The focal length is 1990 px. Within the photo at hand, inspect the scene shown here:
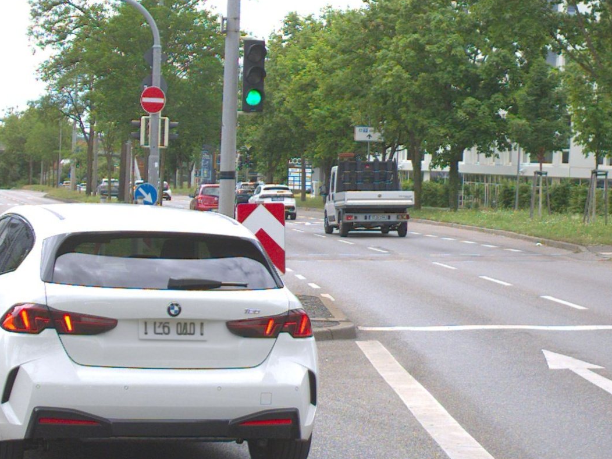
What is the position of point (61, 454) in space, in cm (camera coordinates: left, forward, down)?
(117, 952, 107)

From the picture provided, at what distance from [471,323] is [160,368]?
13.9 metres

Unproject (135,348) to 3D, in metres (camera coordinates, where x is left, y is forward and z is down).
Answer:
(0.82, 9.62, 0.57)

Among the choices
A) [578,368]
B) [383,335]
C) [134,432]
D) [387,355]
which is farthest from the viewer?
[383,335]

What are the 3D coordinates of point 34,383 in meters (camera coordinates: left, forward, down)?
(1.30, 9.55, 0.73)

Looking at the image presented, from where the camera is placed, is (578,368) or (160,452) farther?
(578,368)

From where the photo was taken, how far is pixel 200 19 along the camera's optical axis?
1962 inches

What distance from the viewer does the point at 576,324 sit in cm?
2324

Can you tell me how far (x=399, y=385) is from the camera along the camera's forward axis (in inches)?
641

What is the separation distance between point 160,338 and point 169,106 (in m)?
34.0

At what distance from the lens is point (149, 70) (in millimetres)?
50605

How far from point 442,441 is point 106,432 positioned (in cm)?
368

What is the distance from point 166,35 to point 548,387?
3437 cm

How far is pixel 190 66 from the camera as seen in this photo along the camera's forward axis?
49163 mm

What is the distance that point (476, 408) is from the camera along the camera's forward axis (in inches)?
570

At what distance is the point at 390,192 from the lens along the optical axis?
192 feet

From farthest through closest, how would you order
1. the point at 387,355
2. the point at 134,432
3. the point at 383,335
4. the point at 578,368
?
the point at 383,335 → the point at 387,355 → the point at 578,368 → the point at 134,432

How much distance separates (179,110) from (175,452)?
1325 inches

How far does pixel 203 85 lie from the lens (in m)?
49.3

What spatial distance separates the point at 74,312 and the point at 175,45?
4059cm

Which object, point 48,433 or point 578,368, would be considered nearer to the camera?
point 48,433

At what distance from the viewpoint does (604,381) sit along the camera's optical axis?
16548 millimetres

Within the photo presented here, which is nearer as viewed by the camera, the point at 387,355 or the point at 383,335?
the point at 387,355
